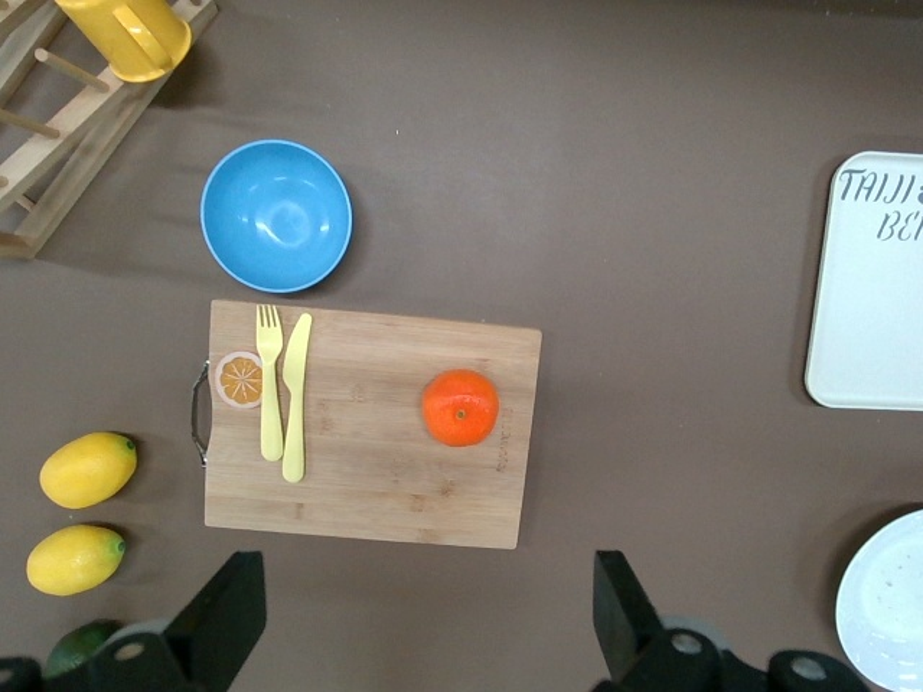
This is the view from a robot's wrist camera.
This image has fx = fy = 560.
Horizontally, the board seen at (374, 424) is offset from the gripper to the left.
The camera is separated from the board by 570 millimetres.
